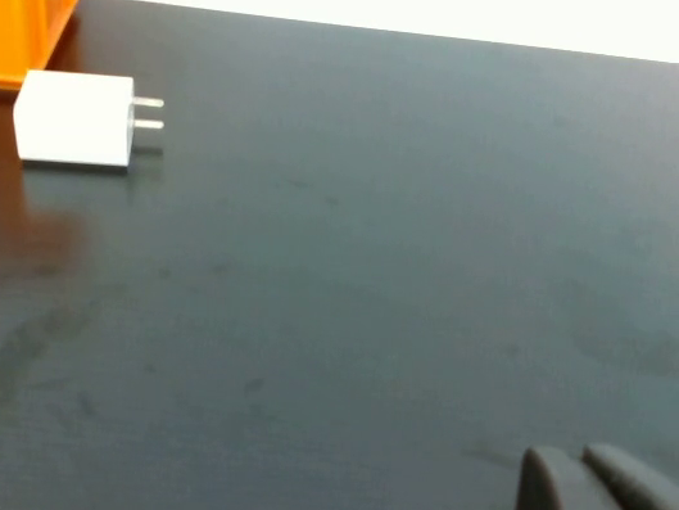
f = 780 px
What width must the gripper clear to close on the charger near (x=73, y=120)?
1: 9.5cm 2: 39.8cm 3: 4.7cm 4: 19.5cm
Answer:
3
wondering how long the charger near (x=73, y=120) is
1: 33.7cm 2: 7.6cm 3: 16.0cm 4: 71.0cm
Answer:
2
